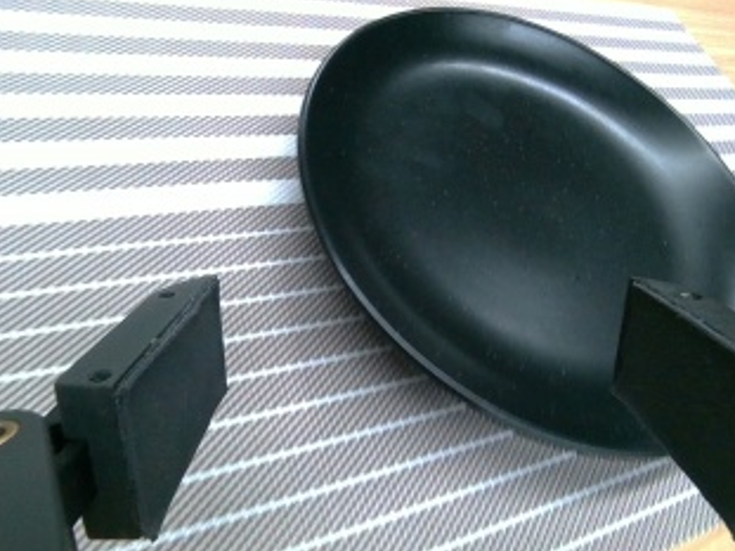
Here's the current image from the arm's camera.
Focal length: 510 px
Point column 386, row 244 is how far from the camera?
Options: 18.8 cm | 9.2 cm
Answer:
18.8 cm
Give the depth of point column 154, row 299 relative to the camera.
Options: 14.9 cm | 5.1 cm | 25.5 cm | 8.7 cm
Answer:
8.7 cm
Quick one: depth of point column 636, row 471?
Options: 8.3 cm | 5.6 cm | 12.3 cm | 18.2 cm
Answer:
18.2 cm
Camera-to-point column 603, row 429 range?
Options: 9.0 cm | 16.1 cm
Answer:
16.1 cm
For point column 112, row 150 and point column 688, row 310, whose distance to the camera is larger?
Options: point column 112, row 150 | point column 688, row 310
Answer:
point column 112, row 150
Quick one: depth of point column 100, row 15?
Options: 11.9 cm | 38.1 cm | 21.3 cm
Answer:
21.3 cm
